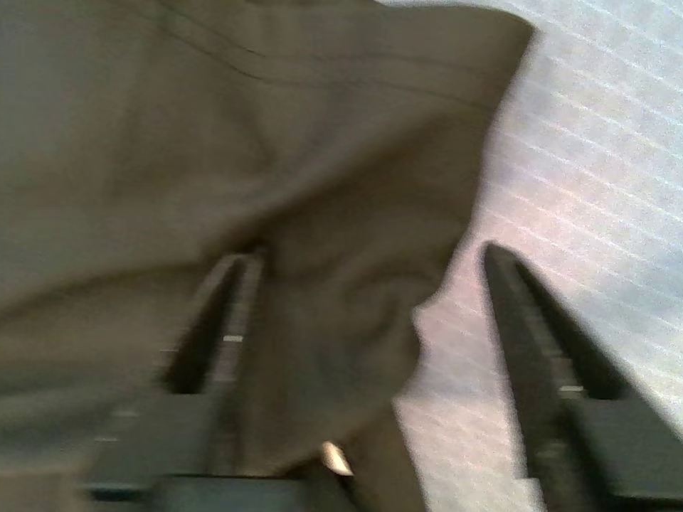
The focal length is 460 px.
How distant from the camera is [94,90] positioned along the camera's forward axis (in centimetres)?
10.8

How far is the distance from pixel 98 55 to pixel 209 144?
3.2 cm

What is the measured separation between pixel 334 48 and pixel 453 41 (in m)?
0.027

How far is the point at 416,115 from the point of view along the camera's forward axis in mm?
102

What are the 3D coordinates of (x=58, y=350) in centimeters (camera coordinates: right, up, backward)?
(-7.7, -2.6, -12.3)

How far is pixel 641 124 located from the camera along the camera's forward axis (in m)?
0.122

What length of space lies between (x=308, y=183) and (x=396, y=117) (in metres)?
0.025

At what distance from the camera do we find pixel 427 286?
0.387 feet

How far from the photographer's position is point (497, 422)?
14.6 cm

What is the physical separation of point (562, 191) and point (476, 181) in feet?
0.104

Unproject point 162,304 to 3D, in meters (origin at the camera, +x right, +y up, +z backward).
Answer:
(-0.047, -0.013, -0.119)

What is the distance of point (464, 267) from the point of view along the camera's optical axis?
124mm

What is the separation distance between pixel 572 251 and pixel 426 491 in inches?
3.66

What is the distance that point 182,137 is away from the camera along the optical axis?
11.2 centimetres

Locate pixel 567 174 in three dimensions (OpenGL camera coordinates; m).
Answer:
(0.062, 0.022, -0.126)

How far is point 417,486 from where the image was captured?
0.449 ft

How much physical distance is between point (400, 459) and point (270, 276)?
67 mm

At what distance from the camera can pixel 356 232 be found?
11.4cm
